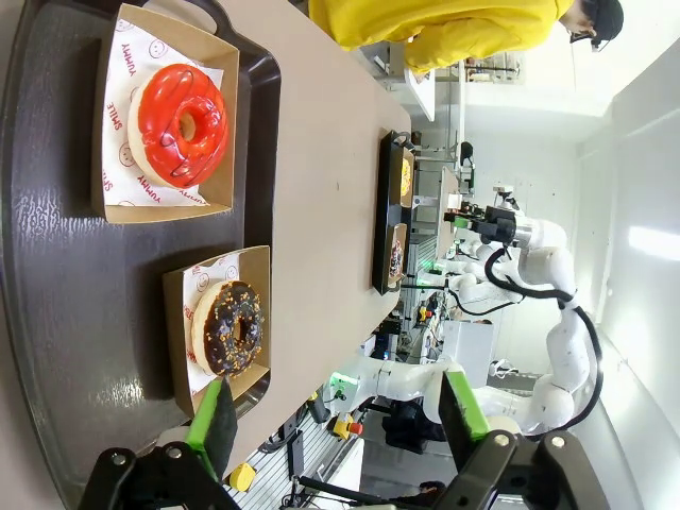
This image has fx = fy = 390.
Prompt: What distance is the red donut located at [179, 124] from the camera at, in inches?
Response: Depth: 9.7 in.

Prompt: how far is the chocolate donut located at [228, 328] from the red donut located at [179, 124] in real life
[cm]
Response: Straight line: 18.2 cm.

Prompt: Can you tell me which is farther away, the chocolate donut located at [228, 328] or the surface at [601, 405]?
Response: The surface at [601, 405] is the more distant one.

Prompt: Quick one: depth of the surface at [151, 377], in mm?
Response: It's 290 mm away.

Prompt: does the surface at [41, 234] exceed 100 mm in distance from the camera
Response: Yes

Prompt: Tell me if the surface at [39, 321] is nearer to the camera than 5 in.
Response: No

